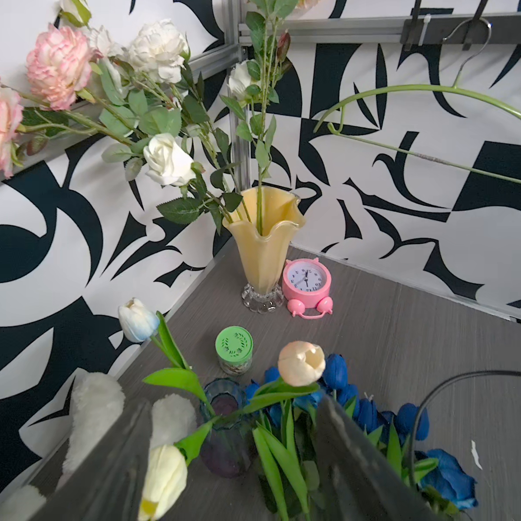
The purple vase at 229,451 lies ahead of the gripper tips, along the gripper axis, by 16 cm.
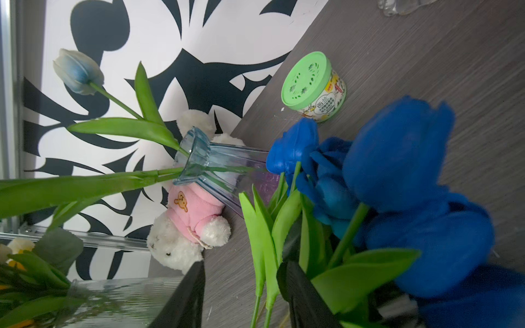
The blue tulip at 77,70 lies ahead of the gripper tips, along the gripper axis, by 14 cm.
